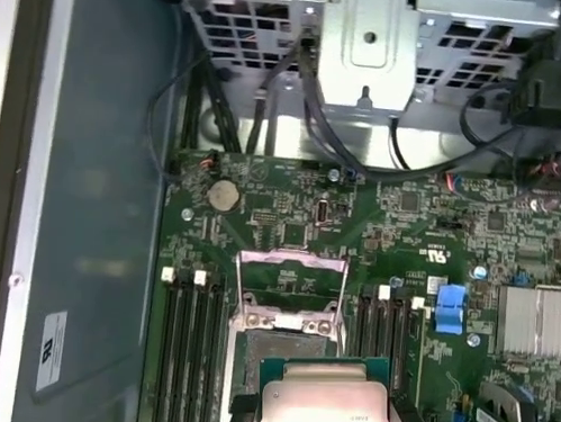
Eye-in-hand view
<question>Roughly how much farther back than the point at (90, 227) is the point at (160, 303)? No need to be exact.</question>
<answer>9 centimeters</answer>
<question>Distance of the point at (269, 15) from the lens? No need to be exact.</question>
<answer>25 centimeters</answer>
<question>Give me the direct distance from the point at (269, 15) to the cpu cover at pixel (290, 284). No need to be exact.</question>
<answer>16 centimeters</answer>
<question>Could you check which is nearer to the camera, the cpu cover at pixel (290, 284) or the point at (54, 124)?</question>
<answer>the point at (54, 124)</answer>
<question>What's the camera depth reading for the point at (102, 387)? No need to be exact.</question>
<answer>23 centimeters</answer>
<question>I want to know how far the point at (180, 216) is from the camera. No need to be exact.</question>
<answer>30 centimeters</answer>
